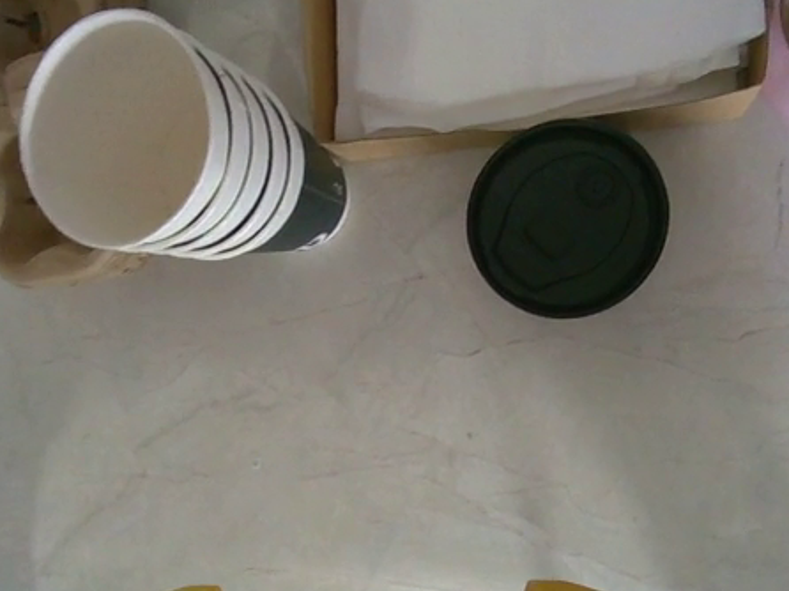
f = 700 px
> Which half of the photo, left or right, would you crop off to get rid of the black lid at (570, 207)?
Right
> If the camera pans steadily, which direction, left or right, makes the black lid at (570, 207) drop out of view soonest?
Left
